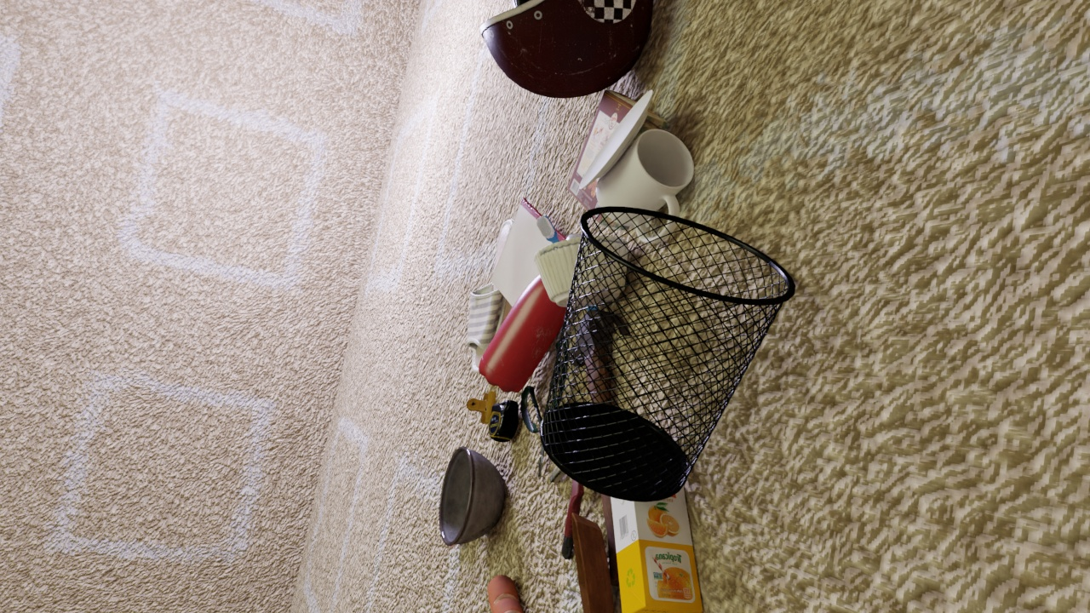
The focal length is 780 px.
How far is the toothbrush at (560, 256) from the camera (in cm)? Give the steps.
Opposite edges: (574, 234), (559, 306)
Real size parallel to the image plane ≈ 9.5 cm
Apparent size = √((574 − 559)² + (306 − 234)²) = 74 px
Depth = focal length × real size ÷ apparent size = 780 × 9.5 ÷ 74 = 100.1 cm
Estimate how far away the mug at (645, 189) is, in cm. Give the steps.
Opposite edges: (666, 131), (615, 229)
Real size parallel to the image plane ≈ 12.3 cm
Apparent size = √((666 − 615)² + (229 − 131)²) = 110 px
Depth = focal length × real size ÷ apparent size = 780 × 12.3 ÷ 110 = 87.2 cm
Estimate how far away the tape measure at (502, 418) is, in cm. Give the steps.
Opposite edges: (504, 401), (504, 442)
Real size parallel to the image plane ≈ 6.2 cm
Apparent size = 442 − 401 = 41 px
Depth = focal length × real size ÷ apparent size = 780 × 6.2 ÷ 41 = 118.0 cm
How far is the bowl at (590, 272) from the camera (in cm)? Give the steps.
Opposite edges: (538, 271), (626, 271)
Real size parallel to the image plane ≈ 10.6 cm
Apparent size = 626 − 538 = 88 px
Depth = focal length × real size ÷ apparent size = 780 × 10.6 ÷ 88 = 94.0 cm
